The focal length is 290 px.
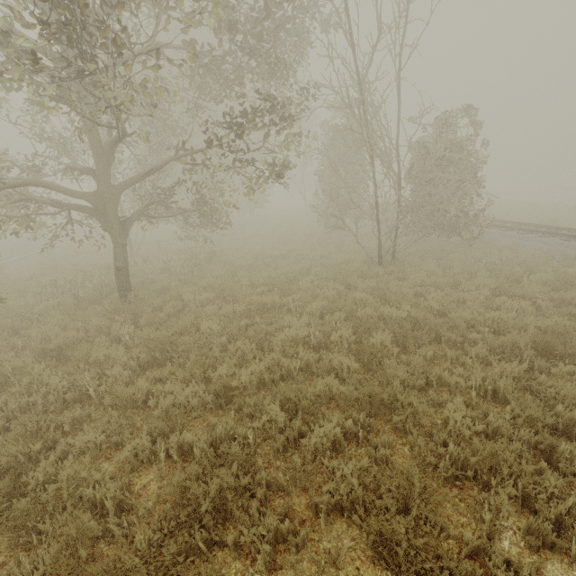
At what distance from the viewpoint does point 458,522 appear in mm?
3039

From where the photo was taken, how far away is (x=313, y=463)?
342cm

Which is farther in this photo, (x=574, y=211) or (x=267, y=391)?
(x=574, y=211)

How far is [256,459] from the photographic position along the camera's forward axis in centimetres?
385

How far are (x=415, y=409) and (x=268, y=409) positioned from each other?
2.19 metres

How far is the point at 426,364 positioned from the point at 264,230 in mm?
17485

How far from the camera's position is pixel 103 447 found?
12.8ft

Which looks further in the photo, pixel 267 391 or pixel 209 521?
pixel 267 391

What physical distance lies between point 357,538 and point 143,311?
7.16 m

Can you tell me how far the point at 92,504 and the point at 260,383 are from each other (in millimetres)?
2672

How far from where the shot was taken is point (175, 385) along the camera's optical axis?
4.86 metres

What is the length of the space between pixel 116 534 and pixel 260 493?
58.9 inches

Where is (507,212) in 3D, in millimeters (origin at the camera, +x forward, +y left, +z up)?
(23047, -17537, 6014)

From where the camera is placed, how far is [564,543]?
8.57 ft

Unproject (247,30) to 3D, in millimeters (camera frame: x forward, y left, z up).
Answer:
(7234, 1029, 6477)

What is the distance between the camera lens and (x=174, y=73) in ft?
58.9

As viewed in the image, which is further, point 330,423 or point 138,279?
point 138,279

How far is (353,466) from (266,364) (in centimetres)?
254

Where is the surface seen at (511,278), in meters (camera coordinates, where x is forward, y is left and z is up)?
(9.02, -7.01, 0.30)

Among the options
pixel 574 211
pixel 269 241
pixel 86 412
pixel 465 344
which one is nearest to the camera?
pixel 86 412

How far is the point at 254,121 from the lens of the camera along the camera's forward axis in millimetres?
6520

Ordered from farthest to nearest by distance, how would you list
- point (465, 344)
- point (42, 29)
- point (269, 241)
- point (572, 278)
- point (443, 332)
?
point (269, 241), point (572, 278), point (443, 332), point (465, 344), point (42, 29)

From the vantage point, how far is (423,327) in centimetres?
646
